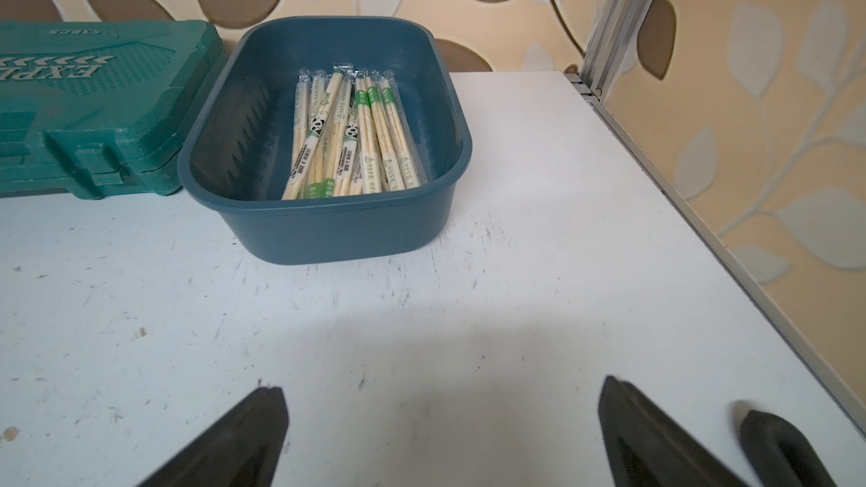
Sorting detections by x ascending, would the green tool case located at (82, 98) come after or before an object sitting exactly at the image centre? Before.
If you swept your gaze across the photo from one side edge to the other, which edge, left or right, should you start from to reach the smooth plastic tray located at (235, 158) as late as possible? Right.
